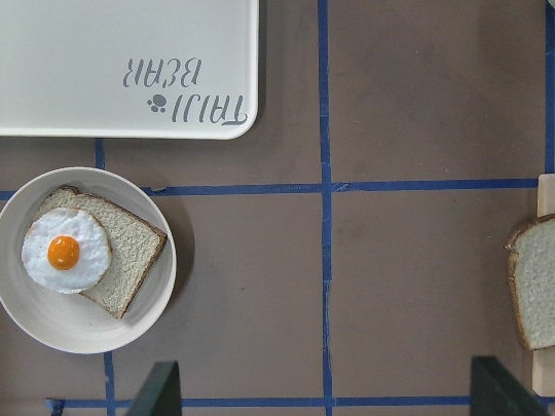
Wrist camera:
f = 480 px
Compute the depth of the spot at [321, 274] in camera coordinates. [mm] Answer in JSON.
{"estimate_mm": 522}
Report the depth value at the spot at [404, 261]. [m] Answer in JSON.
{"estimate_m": 0.517}
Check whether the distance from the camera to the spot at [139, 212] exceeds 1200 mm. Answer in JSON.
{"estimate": false}
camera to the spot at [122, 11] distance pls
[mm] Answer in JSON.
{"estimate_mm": 506}
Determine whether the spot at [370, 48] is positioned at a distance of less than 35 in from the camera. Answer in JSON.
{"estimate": true}
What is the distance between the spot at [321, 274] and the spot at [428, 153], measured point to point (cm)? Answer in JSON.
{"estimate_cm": 17.3}
